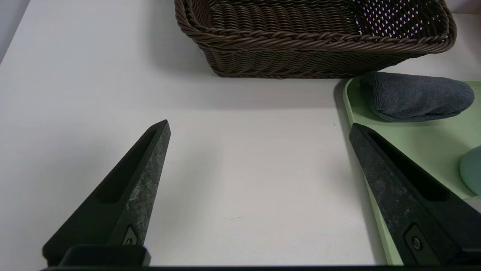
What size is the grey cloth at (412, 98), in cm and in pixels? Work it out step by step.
Actual size ~ 12.6 cm
Opposite edges: (366, 95), (471, 104)
Size in the image = sqrt((471 - 366)**2 + (104 - 95)**2) = 105 px
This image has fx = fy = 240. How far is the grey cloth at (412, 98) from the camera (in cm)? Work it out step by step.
Distance from the camera = focal length * actual size / size in the image = 240 * 12.6 / 105 = 28.8 cm
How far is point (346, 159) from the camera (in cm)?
28.9
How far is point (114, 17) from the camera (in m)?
0.351
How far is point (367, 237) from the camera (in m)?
0.251
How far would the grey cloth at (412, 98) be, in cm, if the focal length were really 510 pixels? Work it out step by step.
Distance from the camera = focal length * actual size / size in the image = 510 * 12.6 / 105 = 61.2 cm
